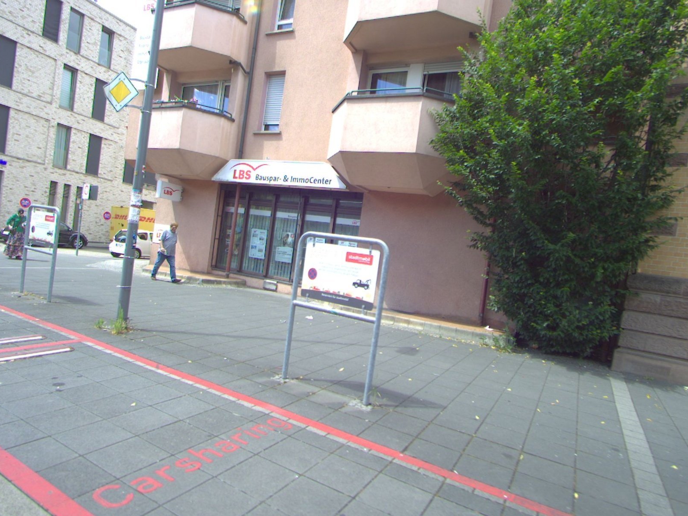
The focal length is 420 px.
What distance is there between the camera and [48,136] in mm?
24801

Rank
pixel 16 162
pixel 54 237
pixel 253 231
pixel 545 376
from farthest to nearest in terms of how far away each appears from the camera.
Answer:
pixel 16 162 > pixel 253 231 > pixel 54 237 > pixel 545 376

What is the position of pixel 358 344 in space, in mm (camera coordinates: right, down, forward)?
(237, 1373, 6992)

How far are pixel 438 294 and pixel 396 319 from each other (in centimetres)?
142

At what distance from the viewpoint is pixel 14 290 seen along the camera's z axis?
812cm

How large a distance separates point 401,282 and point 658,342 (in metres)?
5.02

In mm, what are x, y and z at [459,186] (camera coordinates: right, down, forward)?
(2397, -1422, 8903)

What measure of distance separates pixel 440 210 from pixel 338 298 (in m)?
6.20

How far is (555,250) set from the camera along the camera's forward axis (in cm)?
682

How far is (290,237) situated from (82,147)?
21.5 meters

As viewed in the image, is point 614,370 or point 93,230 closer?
point 614,370

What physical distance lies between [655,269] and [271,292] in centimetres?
882

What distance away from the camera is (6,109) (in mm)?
22940

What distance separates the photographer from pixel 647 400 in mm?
5573

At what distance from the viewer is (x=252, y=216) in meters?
13.4

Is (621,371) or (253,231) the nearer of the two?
(621,371)

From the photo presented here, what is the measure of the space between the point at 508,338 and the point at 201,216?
32.1 feet

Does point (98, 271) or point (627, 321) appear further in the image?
point (98, 271)

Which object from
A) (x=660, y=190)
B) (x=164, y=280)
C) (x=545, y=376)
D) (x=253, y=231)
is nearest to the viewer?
(x=545, y=376)

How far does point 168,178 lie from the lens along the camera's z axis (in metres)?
14.2

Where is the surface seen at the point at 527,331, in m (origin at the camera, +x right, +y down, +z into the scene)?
(3.37, 1.30, 7.83)

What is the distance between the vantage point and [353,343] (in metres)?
6.96

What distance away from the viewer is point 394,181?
943cm
